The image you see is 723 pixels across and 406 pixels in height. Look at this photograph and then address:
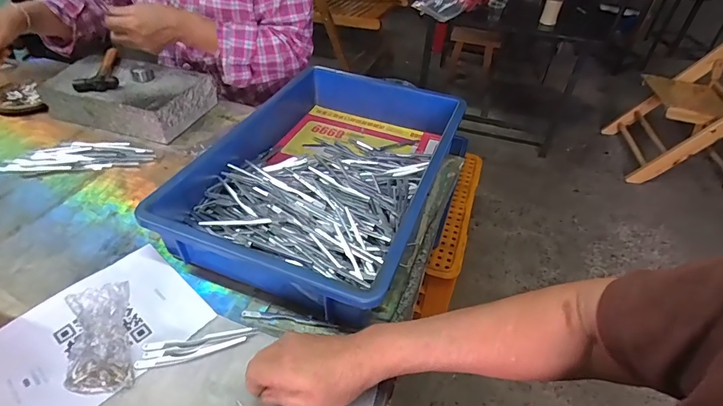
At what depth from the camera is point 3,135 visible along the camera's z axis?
0.64m

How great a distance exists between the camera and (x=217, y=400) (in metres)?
0.38

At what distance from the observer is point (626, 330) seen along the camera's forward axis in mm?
279

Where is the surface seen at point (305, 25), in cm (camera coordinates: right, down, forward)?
(-10.5, -33.0, 76.9)

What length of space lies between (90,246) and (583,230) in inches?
49.90

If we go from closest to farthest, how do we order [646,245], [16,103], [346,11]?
[16,103] < [646,245] < [346,11]

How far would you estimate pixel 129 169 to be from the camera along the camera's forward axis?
606 mm

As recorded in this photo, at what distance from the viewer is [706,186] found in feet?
4.40

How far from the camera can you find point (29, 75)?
2.585ft

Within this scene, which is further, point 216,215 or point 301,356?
point 216,215

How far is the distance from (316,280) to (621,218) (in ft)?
4.05

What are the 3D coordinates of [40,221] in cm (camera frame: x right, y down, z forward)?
(-40.8, 2.4, 52.6)

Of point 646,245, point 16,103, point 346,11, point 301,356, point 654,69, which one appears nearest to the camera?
point 301,356

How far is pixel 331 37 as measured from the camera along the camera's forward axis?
1816 mm

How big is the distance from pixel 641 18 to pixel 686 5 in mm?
289

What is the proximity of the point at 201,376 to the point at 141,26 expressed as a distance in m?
0.54

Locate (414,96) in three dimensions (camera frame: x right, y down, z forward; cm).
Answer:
(8.9, -17.9, 69.4)

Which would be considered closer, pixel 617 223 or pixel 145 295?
pixel 145 295

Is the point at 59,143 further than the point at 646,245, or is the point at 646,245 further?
the point at 646,245

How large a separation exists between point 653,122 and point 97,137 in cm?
168.7

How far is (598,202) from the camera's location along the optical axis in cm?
133.2

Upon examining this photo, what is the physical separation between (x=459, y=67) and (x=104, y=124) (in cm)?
178.0

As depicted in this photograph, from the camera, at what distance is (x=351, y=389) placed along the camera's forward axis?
33.6cm
